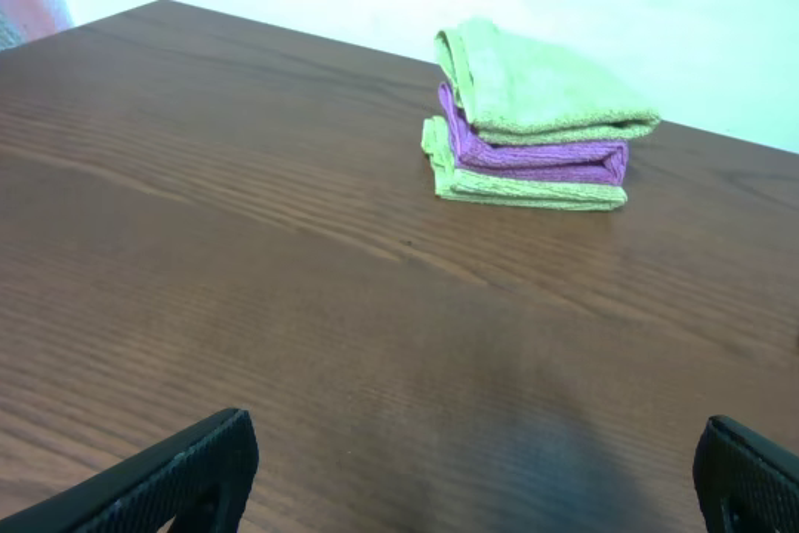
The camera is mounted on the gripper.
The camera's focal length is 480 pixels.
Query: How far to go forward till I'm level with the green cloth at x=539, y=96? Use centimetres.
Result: 30.0
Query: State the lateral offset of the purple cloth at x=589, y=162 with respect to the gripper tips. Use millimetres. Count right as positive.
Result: 92
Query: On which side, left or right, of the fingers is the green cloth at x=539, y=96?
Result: right
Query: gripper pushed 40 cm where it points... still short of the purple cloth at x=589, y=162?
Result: No.
